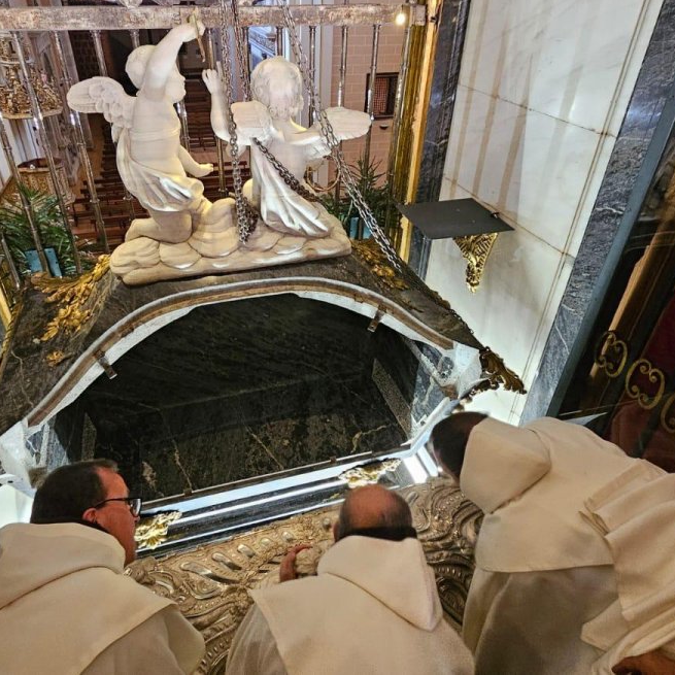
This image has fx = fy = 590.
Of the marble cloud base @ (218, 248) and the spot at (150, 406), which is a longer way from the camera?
the spot at (150, 406)
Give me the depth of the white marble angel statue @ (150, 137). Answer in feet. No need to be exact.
around 6 ft
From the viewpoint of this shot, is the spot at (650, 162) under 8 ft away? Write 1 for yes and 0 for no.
1
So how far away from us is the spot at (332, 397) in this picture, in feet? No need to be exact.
around 8 ft
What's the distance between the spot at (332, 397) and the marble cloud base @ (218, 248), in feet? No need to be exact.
around 3 ft
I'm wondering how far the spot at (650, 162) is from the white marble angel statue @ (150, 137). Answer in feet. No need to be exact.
around 5 ft
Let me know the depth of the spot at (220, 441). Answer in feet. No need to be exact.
around 7 ft
